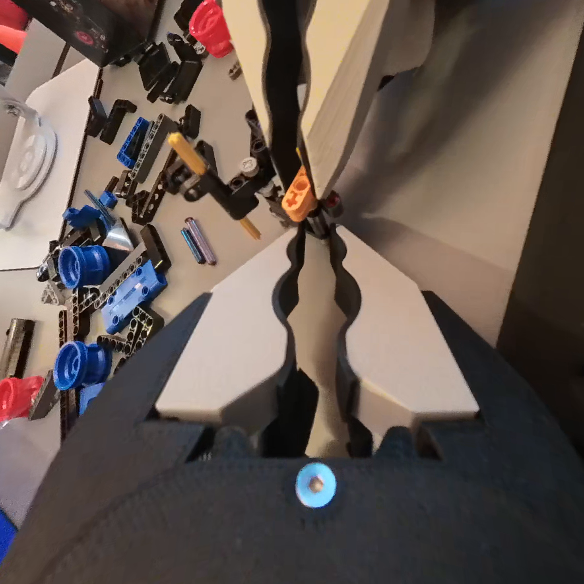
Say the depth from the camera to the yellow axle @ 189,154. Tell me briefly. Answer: The yellow axle @ 189,154 is at a depth of 111 mm.
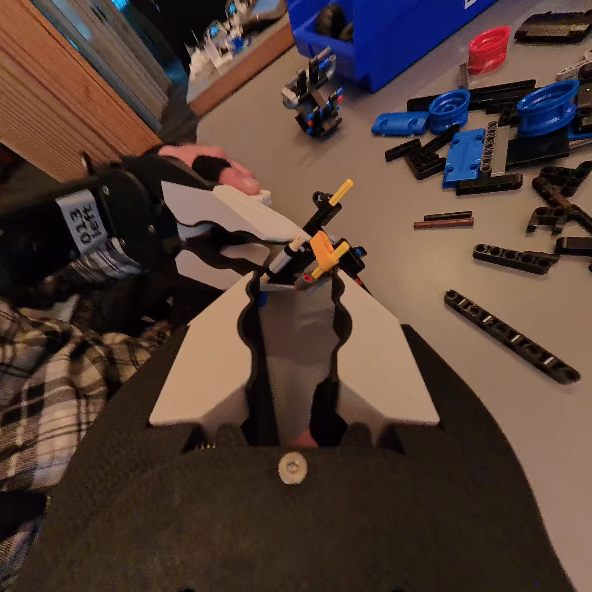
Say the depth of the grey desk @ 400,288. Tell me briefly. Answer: The grey desk @ 400,288 is at a depth of 185 mm.
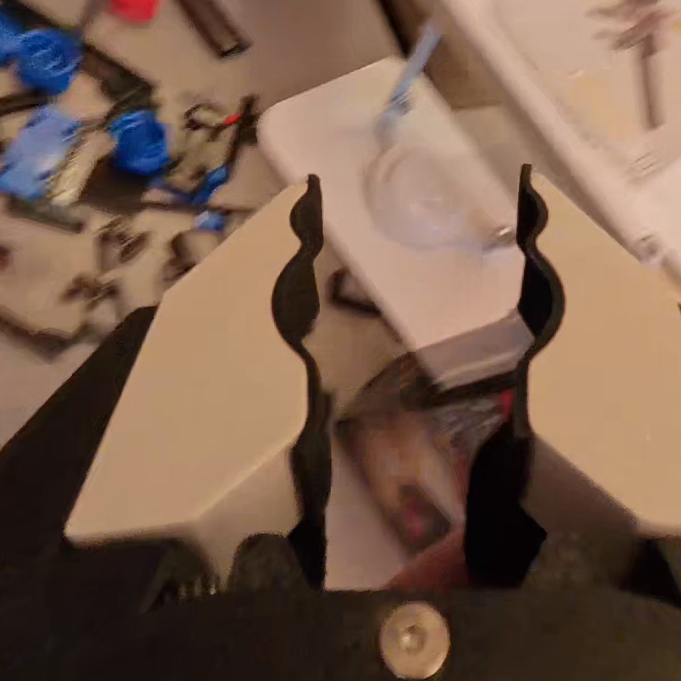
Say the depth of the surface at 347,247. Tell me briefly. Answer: The surface at 347,247 is at a depth of 402 mm.
